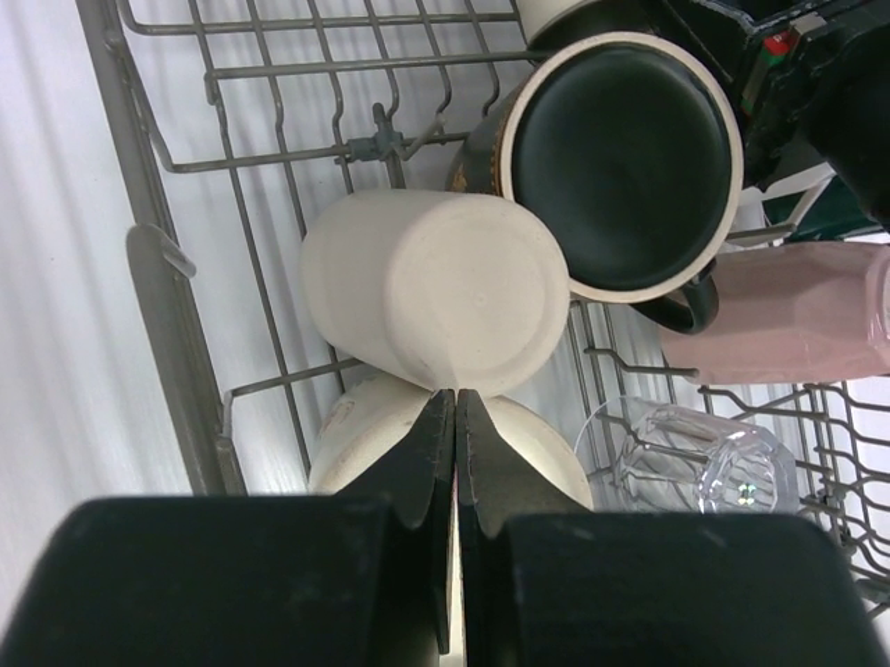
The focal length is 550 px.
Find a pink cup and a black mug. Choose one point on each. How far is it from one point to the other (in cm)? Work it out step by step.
Pink cup: pixel (793, 334), depth ≈ 27.6 cm
Black mug: pixel (619, 160), depth ≈ 20.9 cm
Gap across the image ≈ 12.9 cm
Depth gap = 27.6 - 20.9 = 6.7 cm
Total distance = sqrt(gap across the image^2 + depth gap^2) = sqrt(12.9^2 + 6.7^2) = 14.5 cm
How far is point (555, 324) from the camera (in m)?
0.171
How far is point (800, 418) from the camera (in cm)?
42.7
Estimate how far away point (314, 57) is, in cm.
29.1
